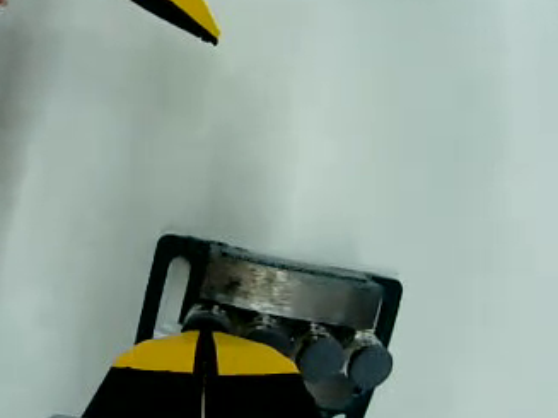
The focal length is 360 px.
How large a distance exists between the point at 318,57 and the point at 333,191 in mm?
82

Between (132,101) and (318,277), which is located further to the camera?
(132,101)

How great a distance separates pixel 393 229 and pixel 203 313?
122mm

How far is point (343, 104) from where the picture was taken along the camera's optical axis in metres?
0.206

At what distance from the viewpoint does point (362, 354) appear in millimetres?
132

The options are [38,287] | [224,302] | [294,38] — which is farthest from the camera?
[294,38]

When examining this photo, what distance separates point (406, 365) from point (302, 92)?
0.177 meters

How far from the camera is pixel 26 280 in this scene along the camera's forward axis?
0.174m

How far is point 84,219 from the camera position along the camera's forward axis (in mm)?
181

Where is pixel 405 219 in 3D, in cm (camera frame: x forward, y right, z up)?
(20.6, 7.5, -0.8)

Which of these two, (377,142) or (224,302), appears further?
(377,142)

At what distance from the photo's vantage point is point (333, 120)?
20.4cm

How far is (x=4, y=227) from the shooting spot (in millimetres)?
173

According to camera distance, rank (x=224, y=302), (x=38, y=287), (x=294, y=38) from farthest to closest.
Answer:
1. (x=294, y=38)
2. (x=38, y=287)
3. (x=224, y=302)

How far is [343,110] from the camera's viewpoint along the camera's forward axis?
0.206m

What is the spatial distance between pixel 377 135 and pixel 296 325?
0.392 ft

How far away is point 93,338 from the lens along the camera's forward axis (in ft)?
0.582

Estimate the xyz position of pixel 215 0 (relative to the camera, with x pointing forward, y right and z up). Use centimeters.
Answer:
(20.1, -3.6, 13.3)

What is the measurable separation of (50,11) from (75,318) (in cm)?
20.8

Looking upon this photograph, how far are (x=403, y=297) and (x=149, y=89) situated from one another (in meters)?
0.193

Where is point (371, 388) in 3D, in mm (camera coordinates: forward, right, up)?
(132, 40, -72)

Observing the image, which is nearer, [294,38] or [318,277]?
[318,277]

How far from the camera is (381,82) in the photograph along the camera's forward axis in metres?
0.211
